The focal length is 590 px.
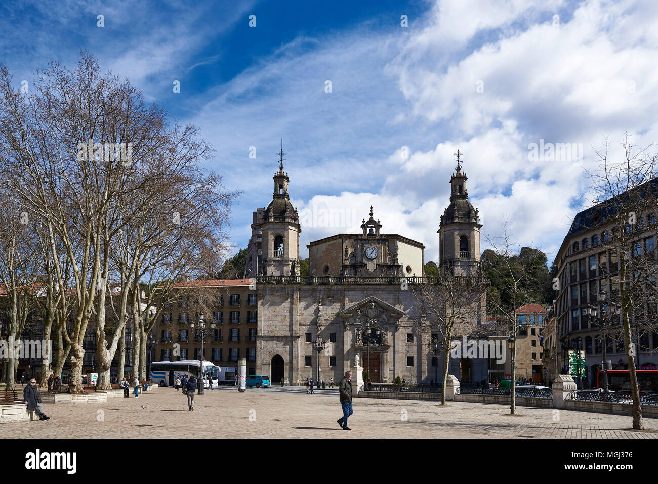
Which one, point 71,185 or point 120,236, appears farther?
point 120,236

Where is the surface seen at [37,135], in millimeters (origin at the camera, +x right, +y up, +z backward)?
(-12944, 4715, -26125)

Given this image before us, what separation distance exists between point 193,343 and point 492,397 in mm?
51821

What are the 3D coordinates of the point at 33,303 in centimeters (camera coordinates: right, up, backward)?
(-2393, -496, -4772)

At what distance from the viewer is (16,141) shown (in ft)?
84.1

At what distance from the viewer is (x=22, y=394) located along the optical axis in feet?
116

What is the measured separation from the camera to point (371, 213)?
216 ft

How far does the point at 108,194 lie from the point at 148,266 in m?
12.1

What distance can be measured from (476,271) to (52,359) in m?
53.8

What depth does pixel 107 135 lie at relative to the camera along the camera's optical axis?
26.7 m

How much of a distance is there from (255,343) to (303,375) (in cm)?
1555

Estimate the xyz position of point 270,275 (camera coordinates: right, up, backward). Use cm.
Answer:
(-634, -368, -6388)

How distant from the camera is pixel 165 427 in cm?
1659

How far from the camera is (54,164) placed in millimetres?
26719

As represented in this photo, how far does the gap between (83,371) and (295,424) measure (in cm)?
6731

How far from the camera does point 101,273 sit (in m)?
30.8

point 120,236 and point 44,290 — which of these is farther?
point 44,290

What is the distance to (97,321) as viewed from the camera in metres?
29.2

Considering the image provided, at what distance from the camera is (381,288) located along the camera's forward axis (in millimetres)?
63531

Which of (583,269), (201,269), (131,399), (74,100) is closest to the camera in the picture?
(74,100)

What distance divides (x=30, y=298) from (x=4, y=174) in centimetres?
1996

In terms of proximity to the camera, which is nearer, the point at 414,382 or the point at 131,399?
the point at 131,399

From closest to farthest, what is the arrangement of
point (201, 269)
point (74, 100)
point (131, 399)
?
point (74, 100)
point (131, 399)
point (201, 269)
